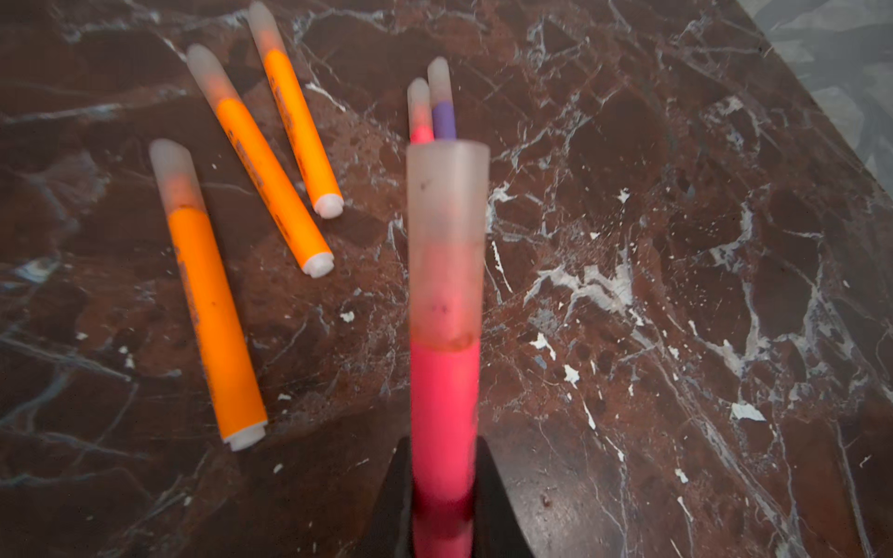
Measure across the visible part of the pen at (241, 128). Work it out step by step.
True size ≈ 13.8 cm
Edge pixels: (194, 44), (324, 274)
Size in the image = sqrt((324 - 194)^2 + (274 - 44)^2) = 264 px
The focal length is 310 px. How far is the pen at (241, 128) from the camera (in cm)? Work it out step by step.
Distance from the camera = focal length * true size / size in the image = 310 * 13.8 / 264 = 16.2 cm
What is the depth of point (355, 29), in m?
0.22
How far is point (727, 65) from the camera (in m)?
0.37
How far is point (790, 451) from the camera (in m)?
0.20
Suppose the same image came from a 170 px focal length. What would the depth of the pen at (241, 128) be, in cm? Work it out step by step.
Distance from the camera = focal length * true size / size in the image = 170 * 13.8 / 264 = 8.9 cm
